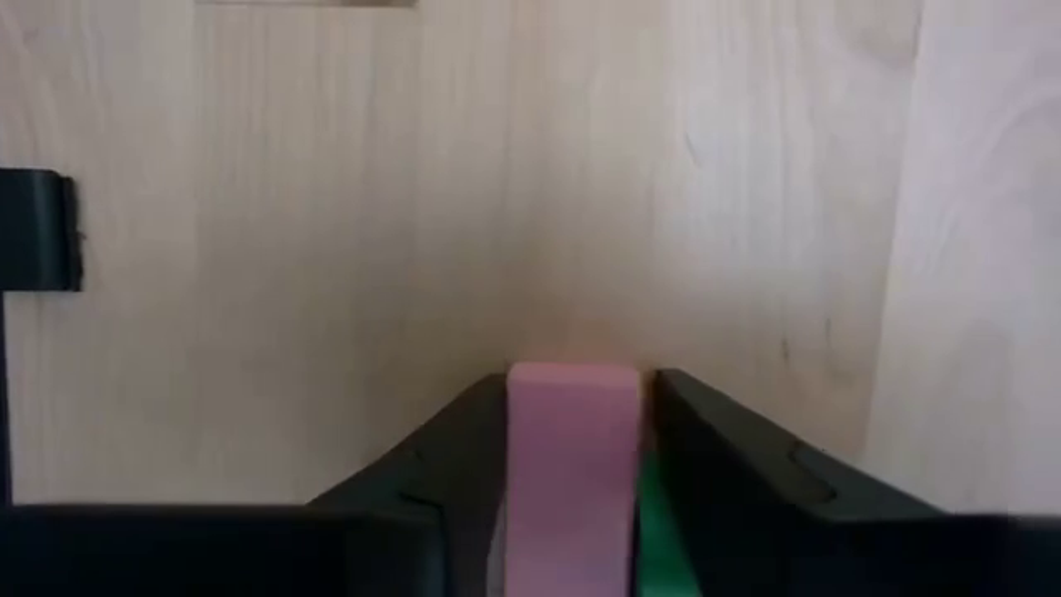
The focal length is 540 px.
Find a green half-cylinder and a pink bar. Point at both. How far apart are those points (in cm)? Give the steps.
Green half-cylinder: at (665, 571), depth ≈ 8.9 cm
Pink bar: at (572, 400), depth ≈ 9.0 cm
Offset in the image plane ≈ 3.2 cm
Depth offset = 9.0 - 8.9 = 0.1 cm
Straight-line distance = sqrt(offset in the image plane^2 + depth offset^2) = sqrt(3.2^2 + 0.1^2) = 3.2 cm
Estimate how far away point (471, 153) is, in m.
0.103
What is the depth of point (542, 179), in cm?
10.2
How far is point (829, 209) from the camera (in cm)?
9.9
